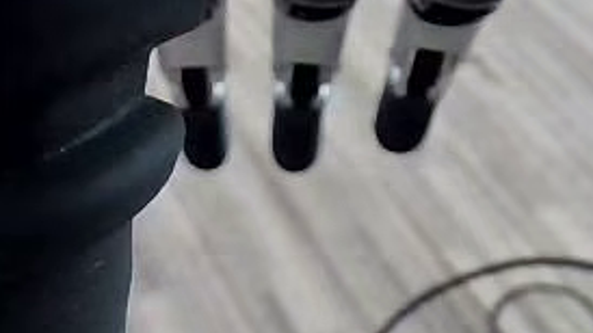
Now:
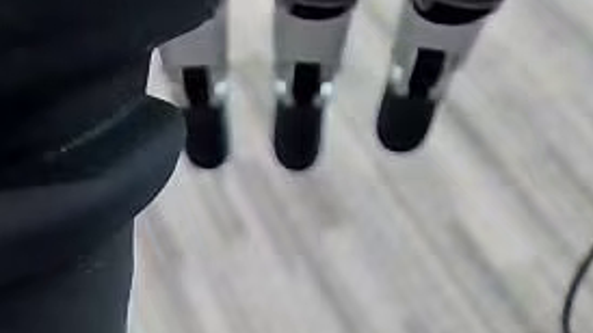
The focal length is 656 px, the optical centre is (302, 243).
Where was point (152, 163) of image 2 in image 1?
on the gripper
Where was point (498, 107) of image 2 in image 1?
[320, 186]
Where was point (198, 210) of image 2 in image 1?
hidden
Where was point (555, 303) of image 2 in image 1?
out of view
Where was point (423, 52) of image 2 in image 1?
on the gripper
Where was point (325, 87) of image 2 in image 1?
on the gripper
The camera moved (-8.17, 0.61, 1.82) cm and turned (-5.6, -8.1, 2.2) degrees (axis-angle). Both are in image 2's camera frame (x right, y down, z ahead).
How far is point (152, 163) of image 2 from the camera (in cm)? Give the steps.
Same point in image 1: it moves with the camera, so can't triangulate
Estimated depth ~ 6.6 cm
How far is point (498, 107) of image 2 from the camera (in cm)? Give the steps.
Same point in image 1: (320, 186)
Lens distortion: small
Corrected for the turn = (320, 186) rotated by (5.6, 8.1, -2.2) degrees = (411, 117)
Disparity in x = 411 - 498 = -87 px
Pixels from centre = 411 - 302 = 109 px
Depth = (focal length * move right - pixels from centre * move ahead) / disparity = (656 * (-8.17) - 109 * 1.82) / (-87) = (-5359.52 - 198.38) / (-87) = -5557.9 / (-87) = 63.9 cm
